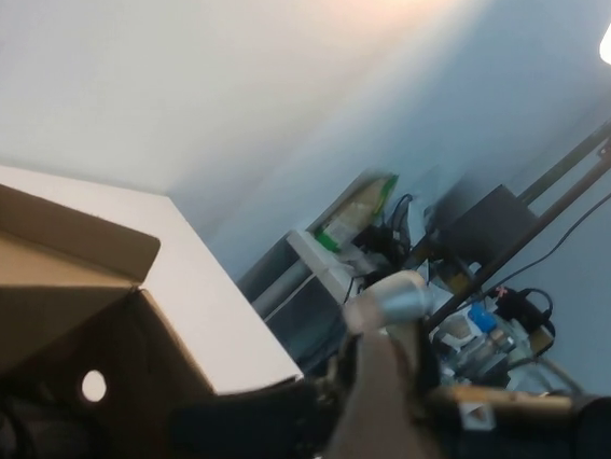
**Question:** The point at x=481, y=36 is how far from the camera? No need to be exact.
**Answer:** About 1.31 m.

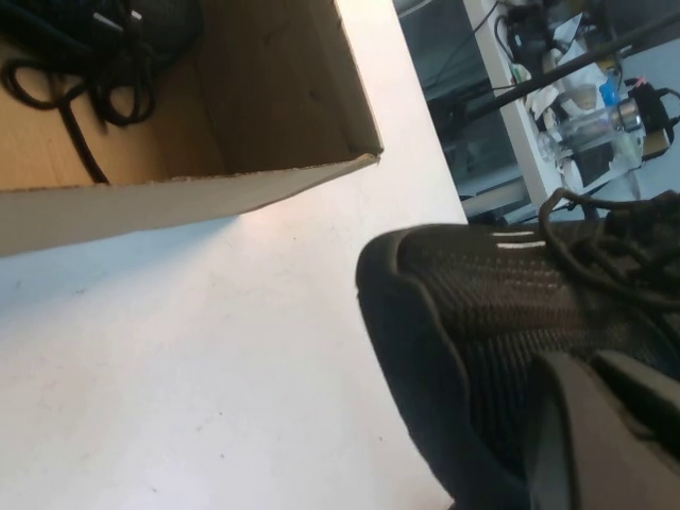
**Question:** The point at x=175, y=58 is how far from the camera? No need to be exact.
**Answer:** About 0.42 m.

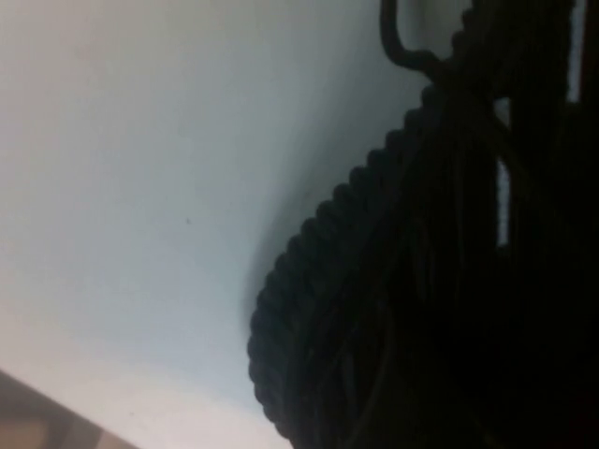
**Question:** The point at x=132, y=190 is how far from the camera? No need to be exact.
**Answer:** About 0.15 m.

